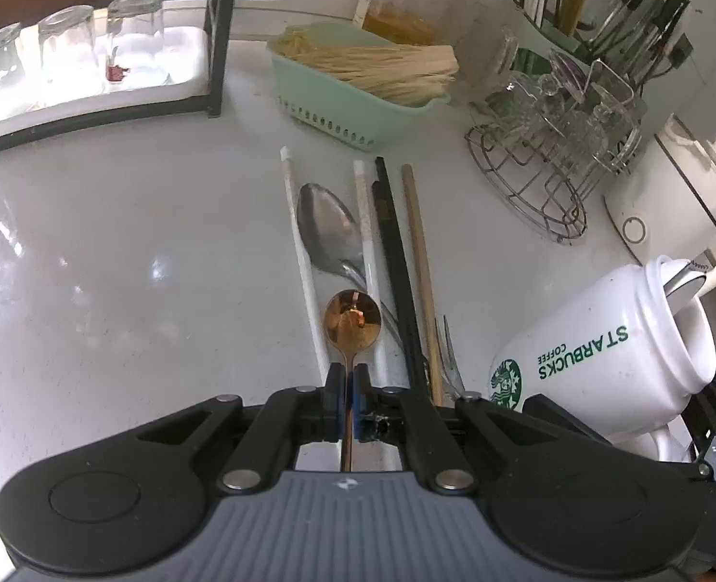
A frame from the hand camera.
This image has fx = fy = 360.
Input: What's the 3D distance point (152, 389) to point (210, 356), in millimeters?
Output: Around 34 mm, point to point.
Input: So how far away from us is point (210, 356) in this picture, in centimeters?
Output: It's about 16.7 cm away.
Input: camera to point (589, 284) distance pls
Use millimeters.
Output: Around 305 mm.
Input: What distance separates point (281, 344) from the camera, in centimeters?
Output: Its depth is about 18.2 cm.
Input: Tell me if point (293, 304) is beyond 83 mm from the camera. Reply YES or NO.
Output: YES
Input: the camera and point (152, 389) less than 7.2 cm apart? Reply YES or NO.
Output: NO
